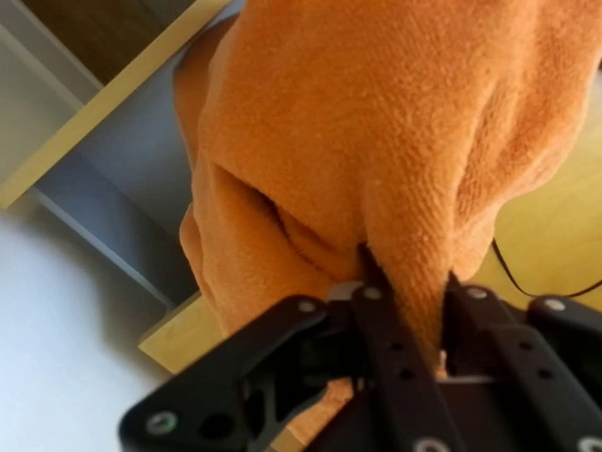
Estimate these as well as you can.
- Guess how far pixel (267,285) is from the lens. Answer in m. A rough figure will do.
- Looks like 0.15 meters.
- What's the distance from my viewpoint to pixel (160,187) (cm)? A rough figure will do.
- Estimated at 78 centimeters.
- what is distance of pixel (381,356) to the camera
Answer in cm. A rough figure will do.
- Its depth is about 9 centimeters.
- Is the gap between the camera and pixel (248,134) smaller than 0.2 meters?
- yes
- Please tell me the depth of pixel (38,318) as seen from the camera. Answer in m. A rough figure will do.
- Depth: 0.60 meters.
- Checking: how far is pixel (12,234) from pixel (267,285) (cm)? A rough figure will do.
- The distance is about 62 centimeters.
